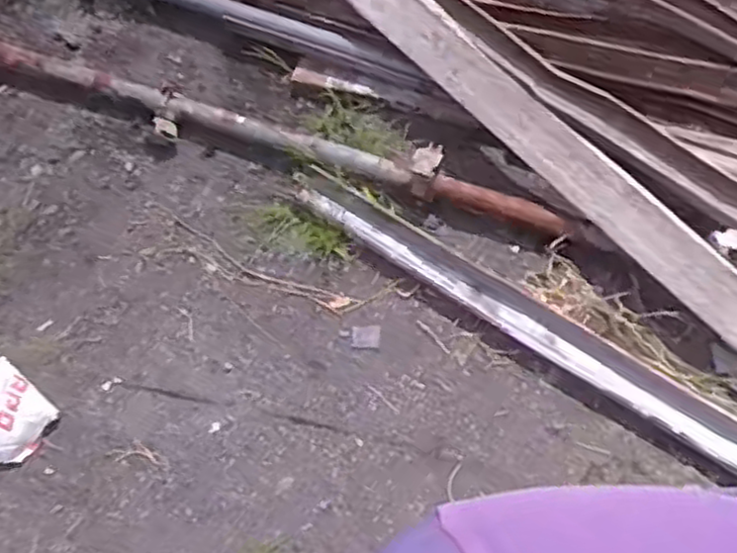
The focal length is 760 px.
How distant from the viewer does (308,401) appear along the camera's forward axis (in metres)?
1.40

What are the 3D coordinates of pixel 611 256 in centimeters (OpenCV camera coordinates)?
(46.7, -3.8, 144.6)

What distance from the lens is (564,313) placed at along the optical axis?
1.43 meters

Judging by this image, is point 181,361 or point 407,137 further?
point 407,137

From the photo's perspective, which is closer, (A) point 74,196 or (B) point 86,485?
(B) point 86,485

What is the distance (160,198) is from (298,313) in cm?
38.3

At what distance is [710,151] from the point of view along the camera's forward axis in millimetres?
1486

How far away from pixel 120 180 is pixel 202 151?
184mm

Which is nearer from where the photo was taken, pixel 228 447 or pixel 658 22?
pixel 228 447

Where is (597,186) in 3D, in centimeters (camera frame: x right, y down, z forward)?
(42.1, -16.6, 138.8)

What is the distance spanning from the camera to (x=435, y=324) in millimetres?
1445

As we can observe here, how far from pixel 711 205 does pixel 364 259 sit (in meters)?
0.68

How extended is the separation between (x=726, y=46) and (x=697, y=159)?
0.29m

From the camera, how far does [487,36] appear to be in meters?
1.53

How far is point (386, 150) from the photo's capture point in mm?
1496

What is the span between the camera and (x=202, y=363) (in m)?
1.44

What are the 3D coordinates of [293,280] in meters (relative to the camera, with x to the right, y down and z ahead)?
(-0.148, 0.008, 1.499)

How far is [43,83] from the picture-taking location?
1660mm

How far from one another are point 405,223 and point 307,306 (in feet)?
0.84

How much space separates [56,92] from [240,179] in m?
0.48

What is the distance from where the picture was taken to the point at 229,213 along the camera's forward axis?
1538mm
